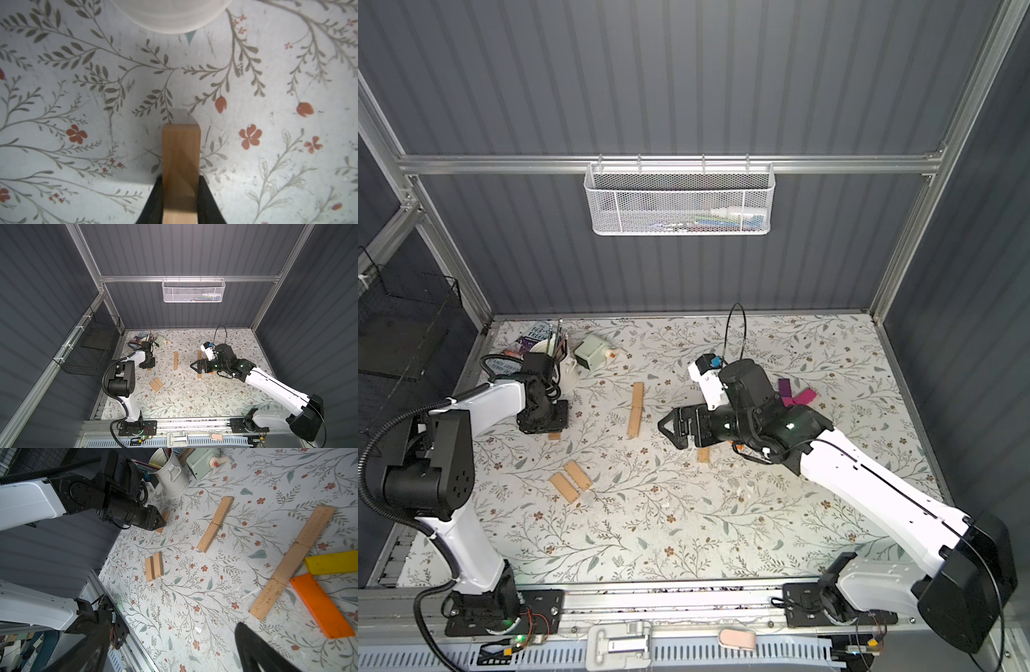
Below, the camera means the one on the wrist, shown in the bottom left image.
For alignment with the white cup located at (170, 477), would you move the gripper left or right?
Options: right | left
left

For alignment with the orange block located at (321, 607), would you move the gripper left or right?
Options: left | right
right

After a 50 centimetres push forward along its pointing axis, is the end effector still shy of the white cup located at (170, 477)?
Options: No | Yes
No

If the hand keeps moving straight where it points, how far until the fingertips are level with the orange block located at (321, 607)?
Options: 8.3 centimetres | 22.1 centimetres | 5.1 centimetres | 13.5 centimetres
8.3 centimetres

